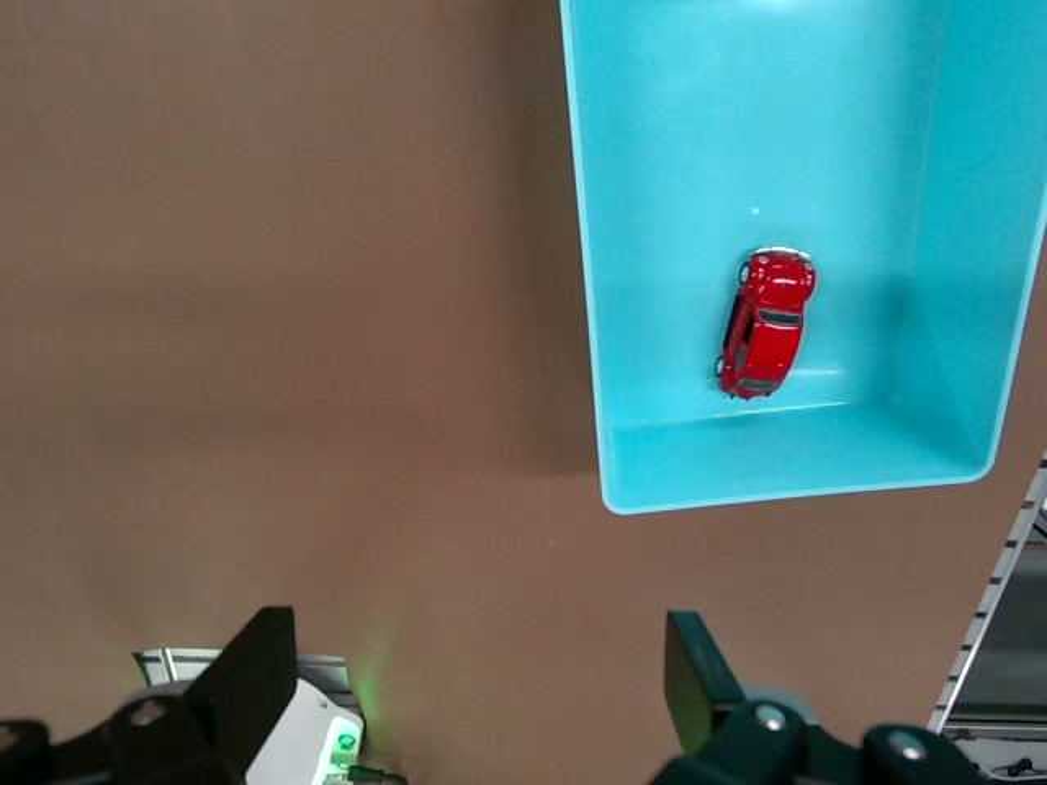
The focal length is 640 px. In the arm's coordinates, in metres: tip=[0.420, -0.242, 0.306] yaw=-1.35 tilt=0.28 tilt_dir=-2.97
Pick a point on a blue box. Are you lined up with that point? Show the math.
Blue box: pixel (867, 134)
Spot straight below the gripper: (512, 308)
Offset right in the picture ≈ 0.229 m
Offset up in the picture ≈ 0.116 m
Picture right, in the arm's axes = (cos(yaw), sin(yaw)) = (cos(-1.35), sin(-1.35)) = (0.219, -0.976)
Picture up, in the arm's axes = (-sin(yaw), cos(yaw)) = (0.976, 0.219)
Move = offset right * picture right + offset up * picture up = 0.229 * (0.219, -0.976) + 0.116 * (0.976, 0.219) = (0.163, -0.198) m
New position = tip + move = (0.420, -0.242) + (0.163, -0.198) = (0.583, -0.440) m
Length of the move = sqrt(0.163^2 + (-0.198)^2) = 0.256 m
Lined up (within 0.02 m)? 0.256 >= 0.02, so no
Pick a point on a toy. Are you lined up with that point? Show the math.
Toy: pixel (776, 277)
Spot straight below the gripper: (512, 308)
Offset right in the picture ≈ 0.176 m
Offset up in the picture ≈ 0.027 m
Picture right, in the arm's axes = (cos(yaw), sin(yaw)) = (cos(-1.35), sin(-1.35)) = (0.219, -0.976)
Picture up, in the arm's axes = (-sin(yaw), cos(yaw)) = (0.976, 0.219)
Move = offset right * picture right + offset up * picture up = 0.176 * (0.219, -0.976) + 0.027 * (0.976, 0.219) = (0.065, -0.166) m
New position = tip + move = (0.420, -0.242) + (0.065, -0.166) = (0.485, -0.408) m
Length of the move = sqrt(0.065^2 + (-0.166)^2) = 0.178 m
Lined up (within 0.02 m)? 0.178 >= 0.02, so no
